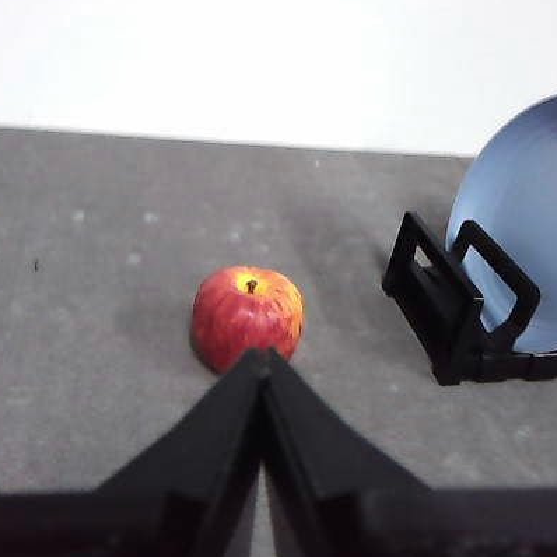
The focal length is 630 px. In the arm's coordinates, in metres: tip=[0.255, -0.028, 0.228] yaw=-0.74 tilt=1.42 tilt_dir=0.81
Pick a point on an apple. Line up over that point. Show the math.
Apple: at (249, 315)
Where the gripper would land: below the image
Offset right in the image ~ 0.016 m
Offset up in the image ~ 0.231 m
Image right, in the arm's axes = (cos(yaw), sin(yaw)) = (cos(-0.74), sin(-0.74)) = (0.738, -0.674)
Image up, in the arm's axes = (-sin(yaw), cos(yaw)) = (0.674, 0.738)
Move = offset right * image right + offset up * image up = 0.016 * (0.738, -0.674) + 0.231 * (0.674, 0.738) = (0.168, 0.160) m
Goal = tip + move = (0.255, -0.028) + (0.168, 0.160) = (0.423, 0.132) m
Distance to move = sqrt(0.168**2 + 0.160**2) = 0.232 m
Lined up to begin with (within 0.02 m)? 0.232 >= 0.02, so no
